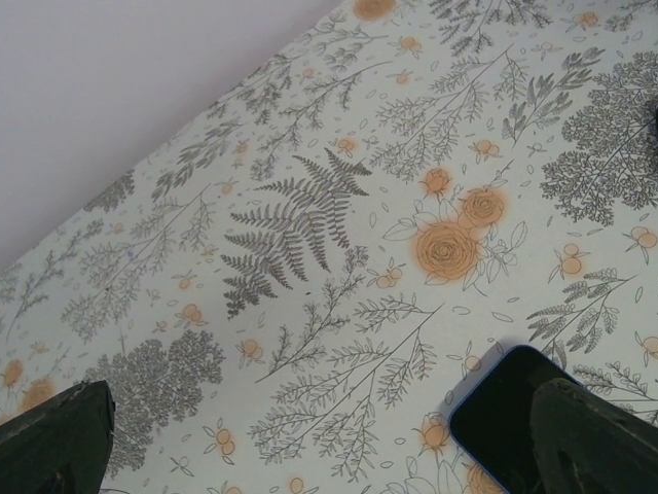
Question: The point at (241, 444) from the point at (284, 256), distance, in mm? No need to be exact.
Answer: 133 millimeters

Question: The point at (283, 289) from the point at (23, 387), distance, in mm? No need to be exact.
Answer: 228 millimeters

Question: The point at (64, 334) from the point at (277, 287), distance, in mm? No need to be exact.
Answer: 187 millimeters

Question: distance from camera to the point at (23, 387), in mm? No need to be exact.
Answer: 346 millimeters

